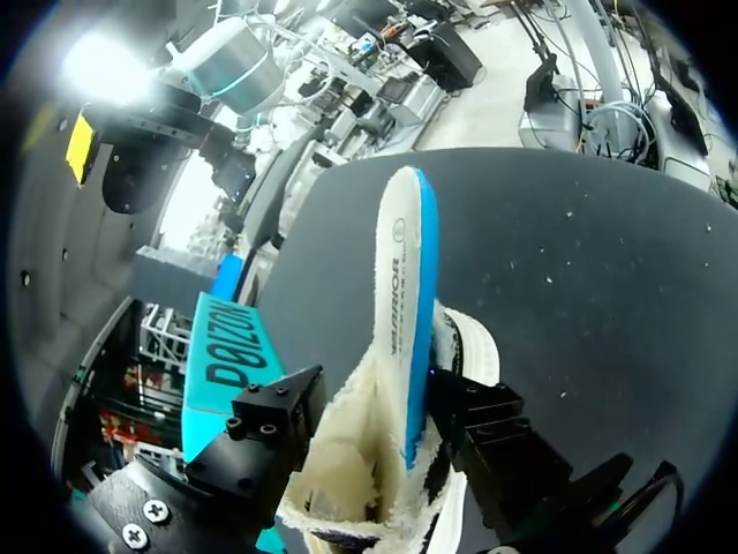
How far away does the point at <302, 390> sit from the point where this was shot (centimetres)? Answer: Roughly 8.5 centimetres.
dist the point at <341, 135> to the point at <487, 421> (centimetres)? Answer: Roughly 319.4 centimetres.
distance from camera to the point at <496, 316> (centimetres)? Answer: Roughly 15.0 centimetres.
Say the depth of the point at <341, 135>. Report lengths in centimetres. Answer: Roughly 259.8 centimetres.
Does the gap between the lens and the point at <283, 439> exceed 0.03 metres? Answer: Yes.
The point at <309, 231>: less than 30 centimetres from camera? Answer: No.
